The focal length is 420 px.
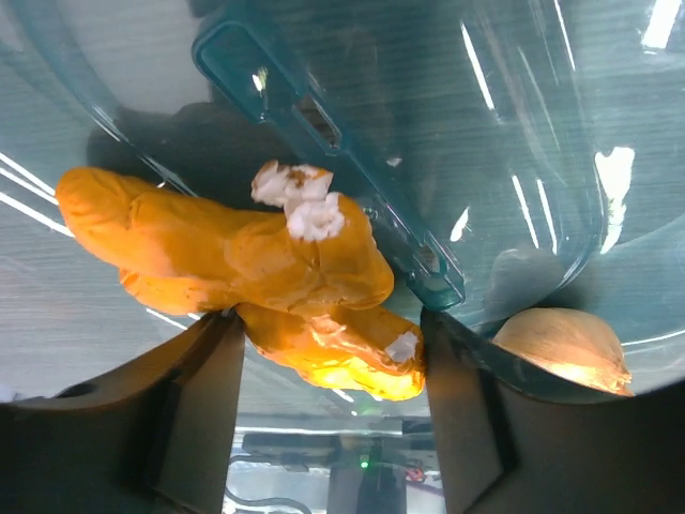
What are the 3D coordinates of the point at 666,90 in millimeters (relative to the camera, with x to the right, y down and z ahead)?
(68, -36, 88)

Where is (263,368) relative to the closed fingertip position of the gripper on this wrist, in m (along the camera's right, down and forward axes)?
(-0.040, 0.041, 0.077)

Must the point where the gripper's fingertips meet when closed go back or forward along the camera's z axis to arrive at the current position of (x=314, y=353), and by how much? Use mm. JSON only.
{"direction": "back", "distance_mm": 24}

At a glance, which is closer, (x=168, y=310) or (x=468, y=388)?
(x=468, y=388)

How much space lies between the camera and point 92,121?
0.103 m

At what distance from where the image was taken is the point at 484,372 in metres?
0.085

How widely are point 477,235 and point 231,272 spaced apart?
73 mm

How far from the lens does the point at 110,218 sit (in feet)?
0.346

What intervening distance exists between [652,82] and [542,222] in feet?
0.144

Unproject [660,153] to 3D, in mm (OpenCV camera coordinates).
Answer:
(77, -26, 100)

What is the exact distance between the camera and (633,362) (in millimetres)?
192

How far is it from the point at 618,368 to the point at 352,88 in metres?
0.117

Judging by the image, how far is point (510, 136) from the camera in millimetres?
100

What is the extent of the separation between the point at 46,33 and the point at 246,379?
0.194 m

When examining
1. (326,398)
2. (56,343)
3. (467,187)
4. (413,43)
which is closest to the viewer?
(413,43)

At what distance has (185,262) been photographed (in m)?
0.108

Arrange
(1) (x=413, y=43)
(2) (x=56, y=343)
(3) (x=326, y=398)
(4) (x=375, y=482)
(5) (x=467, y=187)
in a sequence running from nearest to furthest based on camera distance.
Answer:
(1) (x=413, y=43) → (5) (x=467, y=187) → (2) (x=56, y=343) → (3) (x=326, y=398) → (4) (x=375, y=482)

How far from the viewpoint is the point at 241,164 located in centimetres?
11.2

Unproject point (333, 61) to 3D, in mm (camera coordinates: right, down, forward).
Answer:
(-2, -42, 88)

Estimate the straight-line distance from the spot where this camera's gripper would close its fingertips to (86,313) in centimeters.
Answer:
11.9

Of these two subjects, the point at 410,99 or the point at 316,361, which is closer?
the point at 410,99

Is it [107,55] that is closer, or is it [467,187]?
[107,55]

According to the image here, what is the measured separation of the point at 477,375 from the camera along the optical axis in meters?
0.086

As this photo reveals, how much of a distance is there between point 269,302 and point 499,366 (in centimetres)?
5.8

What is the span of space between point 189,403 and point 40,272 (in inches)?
4.60

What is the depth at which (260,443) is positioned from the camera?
34.2 cm

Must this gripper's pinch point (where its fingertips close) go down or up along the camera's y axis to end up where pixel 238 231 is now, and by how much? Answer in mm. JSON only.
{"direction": "up", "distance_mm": 25}
